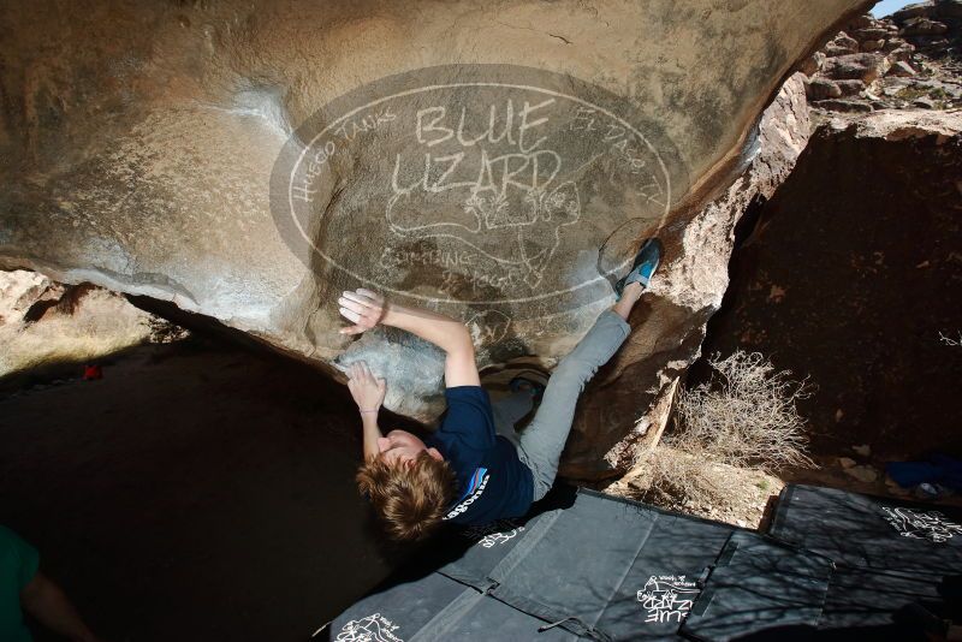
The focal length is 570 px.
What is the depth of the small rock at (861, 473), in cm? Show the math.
Opposite edges: (844, 471), (879, 475)
Actual span ≈ 21.2 cm
Apparent span = √((879 - 844)² + (475 - 471)²) = 35 px
Depth = focal length · actual span / apparent span = 570 · 21.2 / 35 = 345.3 cm
